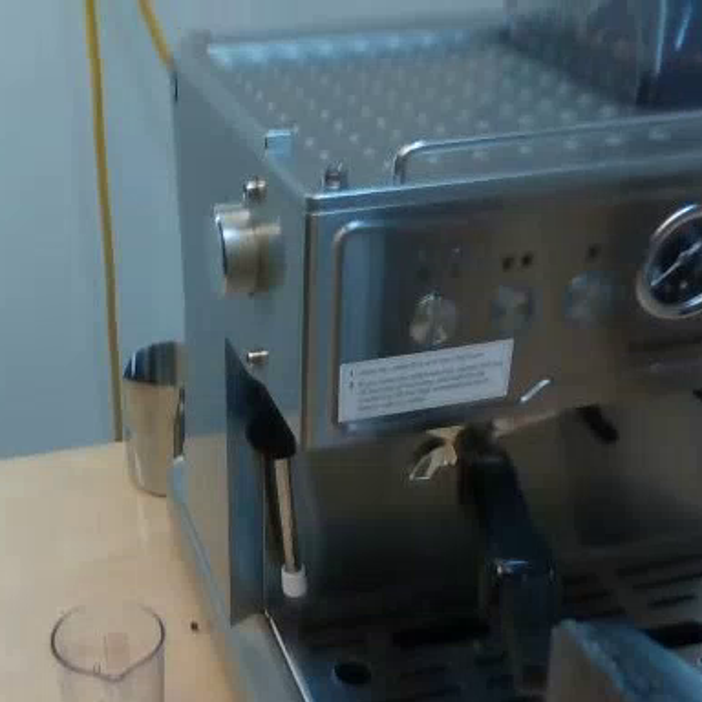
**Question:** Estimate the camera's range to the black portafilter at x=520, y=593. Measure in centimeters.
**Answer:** 39.2 cm

